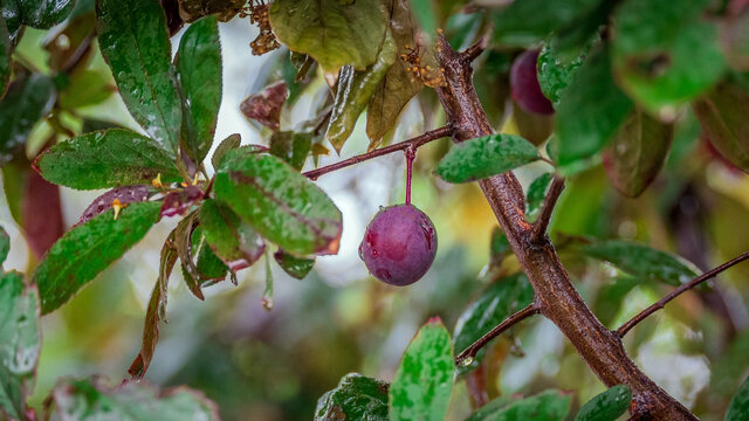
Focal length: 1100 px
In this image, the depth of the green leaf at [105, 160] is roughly 33.3cm.
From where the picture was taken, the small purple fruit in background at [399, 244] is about 36.0cm away.
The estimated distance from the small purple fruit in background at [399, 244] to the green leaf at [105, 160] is 9.7cm.
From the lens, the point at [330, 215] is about 28.7cm away.
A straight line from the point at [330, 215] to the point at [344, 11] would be 7.8cm long.
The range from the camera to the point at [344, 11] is 33.5cm.
